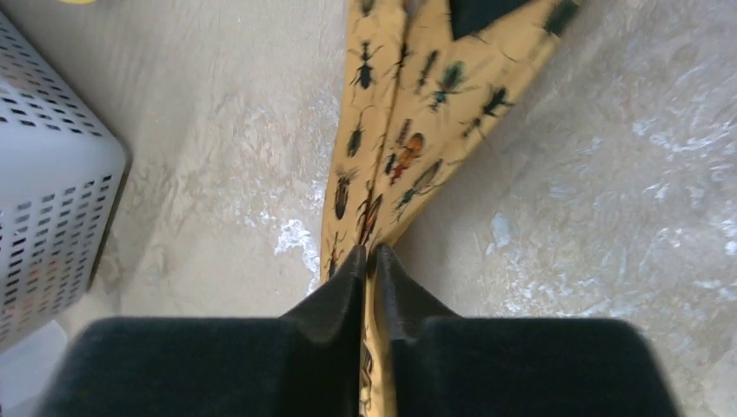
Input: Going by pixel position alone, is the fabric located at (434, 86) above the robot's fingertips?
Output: yes
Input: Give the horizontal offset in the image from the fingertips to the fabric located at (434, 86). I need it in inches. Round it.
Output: 1 to the right
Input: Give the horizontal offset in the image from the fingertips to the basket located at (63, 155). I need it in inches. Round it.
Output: 8 to the left
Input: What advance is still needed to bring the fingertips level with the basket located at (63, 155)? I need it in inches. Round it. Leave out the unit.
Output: 4
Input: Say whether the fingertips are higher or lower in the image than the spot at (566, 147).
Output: lower
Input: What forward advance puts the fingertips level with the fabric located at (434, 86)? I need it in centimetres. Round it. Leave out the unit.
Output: 6
